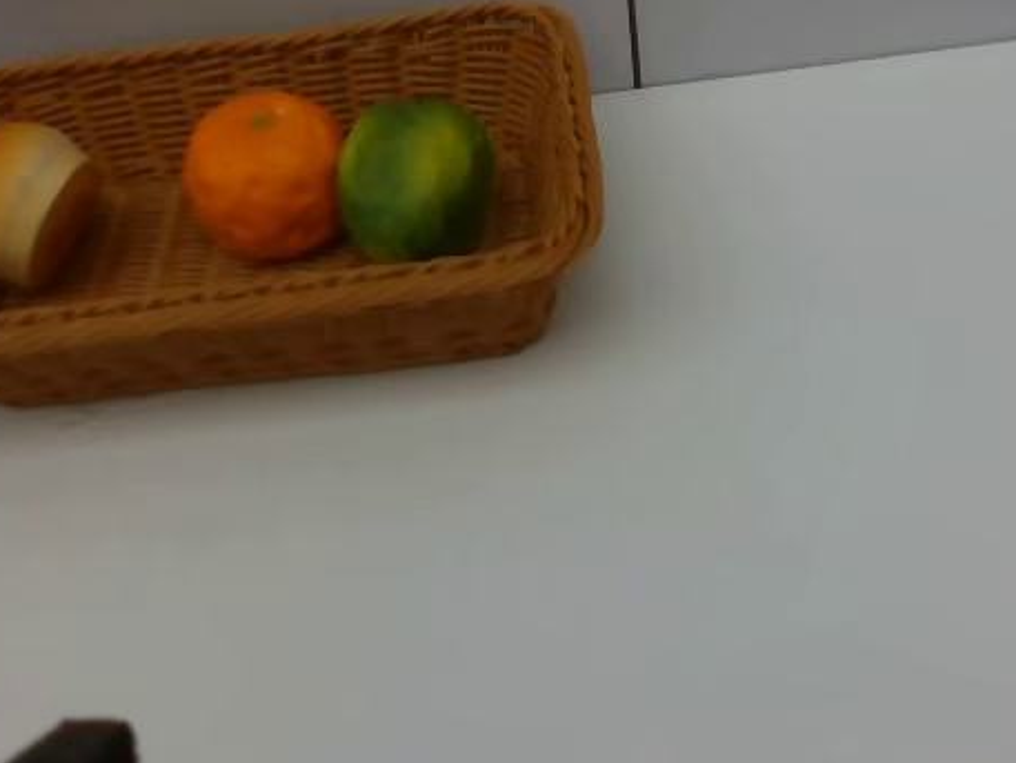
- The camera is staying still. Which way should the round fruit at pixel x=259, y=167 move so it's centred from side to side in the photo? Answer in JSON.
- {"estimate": "right"}
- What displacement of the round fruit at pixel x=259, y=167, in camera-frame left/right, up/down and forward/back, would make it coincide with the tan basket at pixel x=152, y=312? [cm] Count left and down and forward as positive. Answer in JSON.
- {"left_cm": 2.5, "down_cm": 6.7, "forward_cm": -6.4}
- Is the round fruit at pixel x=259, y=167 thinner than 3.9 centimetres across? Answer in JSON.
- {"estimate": false}
